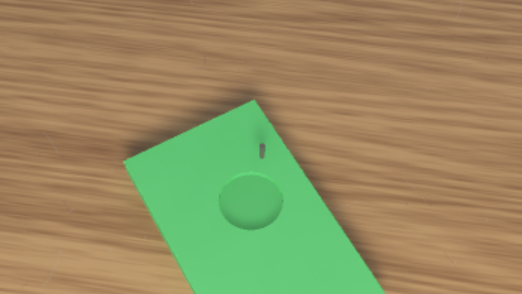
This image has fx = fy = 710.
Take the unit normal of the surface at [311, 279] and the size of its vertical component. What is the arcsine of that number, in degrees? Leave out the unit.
90

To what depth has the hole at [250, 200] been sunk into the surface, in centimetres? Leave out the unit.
0.4

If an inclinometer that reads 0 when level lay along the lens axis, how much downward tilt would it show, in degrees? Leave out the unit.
60

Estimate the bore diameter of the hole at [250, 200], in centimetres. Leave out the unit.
4.4

